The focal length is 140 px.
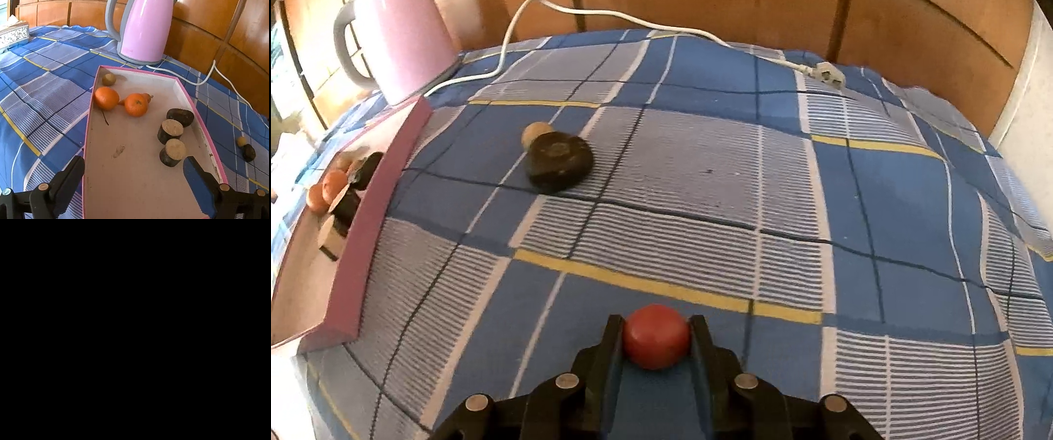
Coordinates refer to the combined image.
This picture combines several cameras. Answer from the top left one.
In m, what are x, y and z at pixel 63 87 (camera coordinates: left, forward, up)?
(0.141, 0.260, 0.046)

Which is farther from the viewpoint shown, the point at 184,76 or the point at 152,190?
the point at 184,76

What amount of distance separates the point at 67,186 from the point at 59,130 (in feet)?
0.446

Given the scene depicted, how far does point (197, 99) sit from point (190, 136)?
0.141m

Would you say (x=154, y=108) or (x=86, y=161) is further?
(x=154, y=108)

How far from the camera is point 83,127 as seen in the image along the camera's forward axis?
0.201 metres

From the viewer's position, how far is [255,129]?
0.339m

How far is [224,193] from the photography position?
59 mm

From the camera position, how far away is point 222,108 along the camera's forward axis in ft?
1.172

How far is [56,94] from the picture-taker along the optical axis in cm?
23.9

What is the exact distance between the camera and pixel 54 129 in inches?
7.34

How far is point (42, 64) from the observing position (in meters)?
0.315

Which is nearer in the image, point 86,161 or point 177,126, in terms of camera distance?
point 86,161

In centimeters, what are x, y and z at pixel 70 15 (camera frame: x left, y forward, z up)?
(34.4, 60.1, 51.7)

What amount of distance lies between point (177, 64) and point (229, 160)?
35.5cm

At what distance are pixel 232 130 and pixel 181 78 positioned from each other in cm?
20.5

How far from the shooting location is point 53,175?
14.0 centimetres

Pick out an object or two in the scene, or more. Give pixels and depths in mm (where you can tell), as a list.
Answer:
- patterned tissue box (10, 36)
- pink-rimmed tray (204, 128): 222 mm
- small tan fruit (109, 79): 277 mm
